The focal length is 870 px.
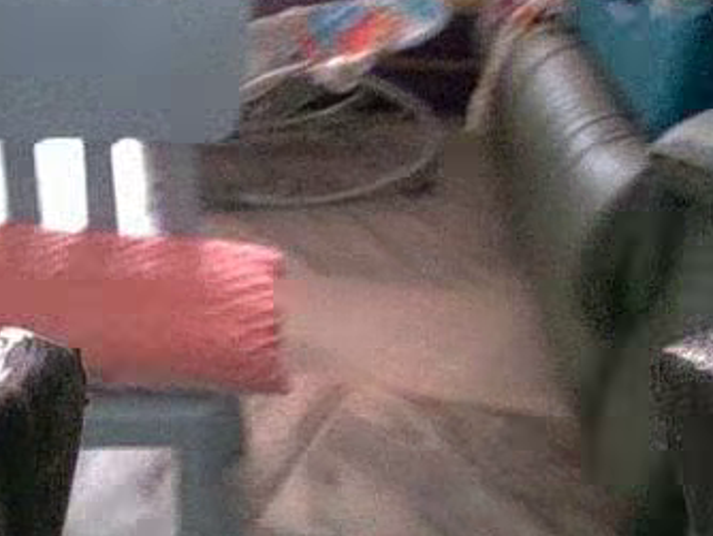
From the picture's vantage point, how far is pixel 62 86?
36.83 inches

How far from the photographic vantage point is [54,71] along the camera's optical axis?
0.929m

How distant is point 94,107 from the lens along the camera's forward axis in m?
0.948

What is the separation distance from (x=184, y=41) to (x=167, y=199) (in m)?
0.176

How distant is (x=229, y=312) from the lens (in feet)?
2.818

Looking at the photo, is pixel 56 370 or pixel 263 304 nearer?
pixel 56 370

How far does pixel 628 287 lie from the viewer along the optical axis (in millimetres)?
991

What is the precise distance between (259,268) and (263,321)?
0.096 meters

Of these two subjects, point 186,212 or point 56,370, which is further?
point 186,212

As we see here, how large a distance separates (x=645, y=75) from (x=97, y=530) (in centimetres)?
86.7

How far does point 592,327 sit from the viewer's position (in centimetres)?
107.2

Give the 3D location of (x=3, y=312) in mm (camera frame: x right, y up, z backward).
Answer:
(-346, -44, -835)

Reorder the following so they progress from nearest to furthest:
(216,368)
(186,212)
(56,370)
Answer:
(56,370) < (216,368) < (186,212)

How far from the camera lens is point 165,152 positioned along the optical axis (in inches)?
38.65

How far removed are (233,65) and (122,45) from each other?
0.119 m

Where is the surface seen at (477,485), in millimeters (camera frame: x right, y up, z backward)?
(157, -287, -1151)

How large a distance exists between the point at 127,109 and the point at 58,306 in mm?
241

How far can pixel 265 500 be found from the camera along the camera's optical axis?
1101mm

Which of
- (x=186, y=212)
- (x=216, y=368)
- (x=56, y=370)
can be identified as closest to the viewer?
(x=56, y=370)

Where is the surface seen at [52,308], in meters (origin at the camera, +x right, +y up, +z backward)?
(-0.299, -0.040, -0.842)

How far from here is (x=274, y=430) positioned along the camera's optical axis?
4.019 feet

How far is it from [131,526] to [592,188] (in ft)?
2.250
